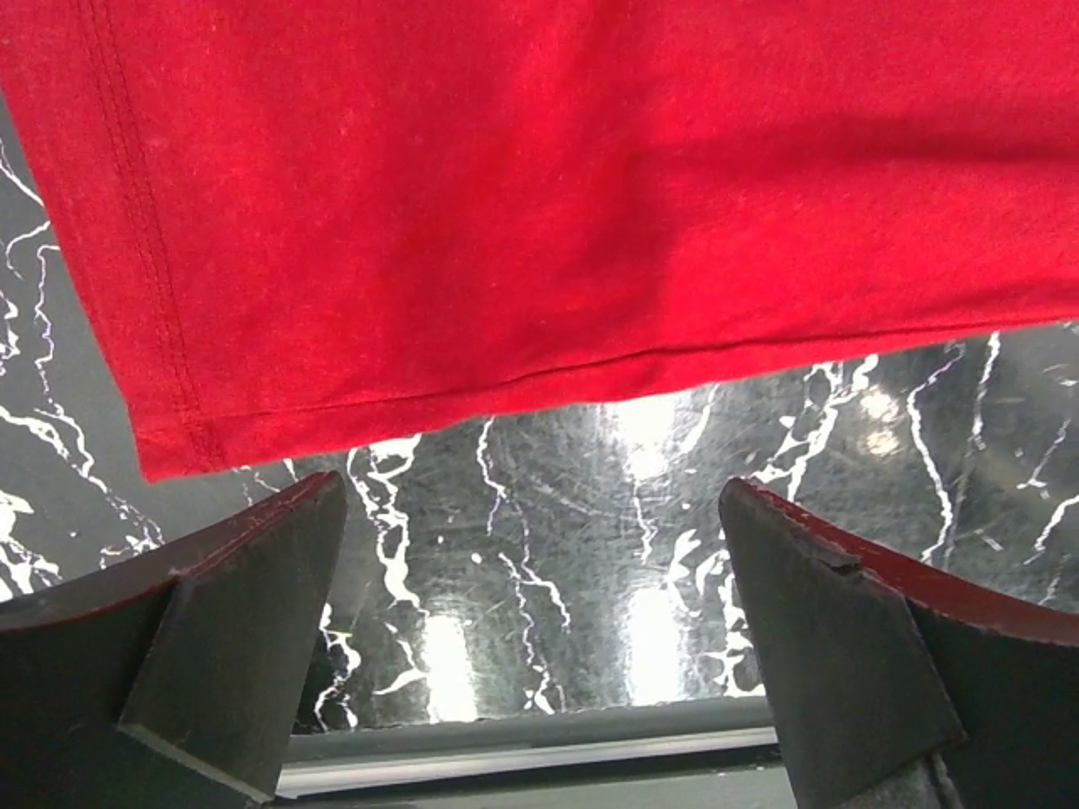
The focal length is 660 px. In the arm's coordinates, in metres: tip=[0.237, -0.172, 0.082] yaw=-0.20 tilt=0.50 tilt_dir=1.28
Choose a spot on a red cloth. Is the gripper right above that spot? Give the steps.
Red cloth: pixel (361, 219)
Where the gripper would land: (526, 398)
Gap right in the image ≈ -0.048 m
Gap up in the image ≈ 0.054 m
Image right, in the arm's axes = (cos(yaw), sin(yaw)) = (cos(-0.20), sin(-0.20)) = (0.980, -0.199)
Image up, in the arm's axes = (-sin(yaw), cos(yaw)) = (0.199, 0.980)
Move = gap right × image right + gap up × image up = -0.048 × (0.980, -0.199) + 0.054 × (0.199, 0.980) = (-0.036, 0.062) m
New position = tip + move = (0.237, -0.172) + (-0.036, 0.062) = (0.201, -0.110) m
Length of the move = √((-0.036)² + 0.062²) = 0.072 m
Lined up (within 0.02 m)? 0.072 ≥ 0.02, so no
